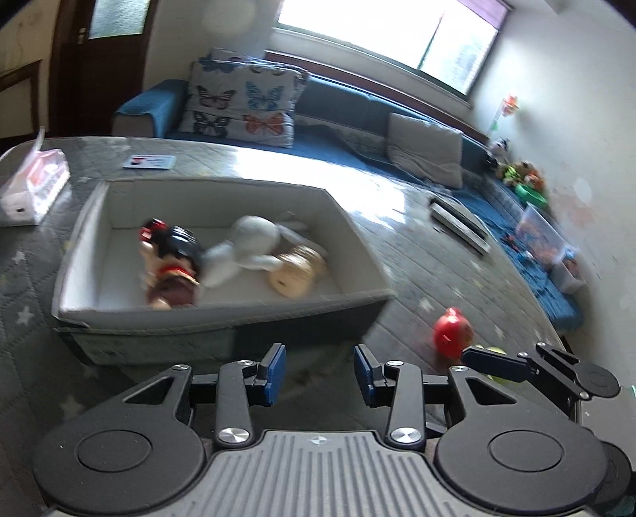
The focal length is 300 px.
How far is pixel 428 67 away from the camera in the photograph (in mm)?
2185

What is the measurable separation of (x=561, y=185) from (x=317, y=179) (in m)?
2.085

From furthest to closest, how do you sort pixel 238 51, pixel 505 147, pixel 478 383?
pixel 505 147, pixel 238 51, pixel 478 383

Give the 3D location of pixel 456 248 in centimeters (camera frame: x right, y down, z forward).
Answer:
(26.4, -6.0, 53.4)

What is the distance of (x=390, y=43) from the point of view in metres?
2.002

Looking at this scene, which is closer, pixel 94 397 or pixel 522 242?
pixel 94 397

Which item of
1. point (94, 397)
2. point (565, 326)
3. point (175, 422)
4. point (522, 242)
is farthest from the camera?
point (522, 242)

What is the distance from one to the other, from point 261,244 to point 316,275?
0.066 m

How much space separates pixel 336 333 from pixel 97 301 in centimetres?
23.3

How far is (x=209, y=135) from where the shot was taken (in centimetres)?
128.5

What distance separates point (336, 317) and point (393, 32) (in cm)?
290.2

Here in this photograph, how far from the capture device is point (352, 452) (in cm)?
5.6

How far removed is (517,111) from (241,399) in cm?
287.9

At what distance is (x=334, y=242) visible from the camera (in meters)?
0.360

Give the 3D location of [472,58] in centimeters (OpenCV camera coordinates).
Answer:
(156.8, -227.8, 209.7)

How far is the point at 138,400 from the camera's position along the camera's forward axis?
71 millimetres

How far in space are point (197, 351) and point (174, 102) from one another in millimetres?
1438

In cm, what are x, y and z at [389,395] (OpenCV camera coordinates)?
(2.5, 4.2, 9.9)

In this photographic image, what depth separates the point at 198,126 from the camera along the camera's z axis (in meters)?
1.262

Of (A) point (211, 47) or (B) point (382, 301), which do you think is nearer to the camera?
(B) point (382, 301)

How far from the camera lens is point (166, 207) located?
305 millimetres

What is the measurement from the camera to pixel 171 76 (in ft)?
4.501

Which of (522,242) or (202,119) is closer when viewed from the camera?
(202,119)
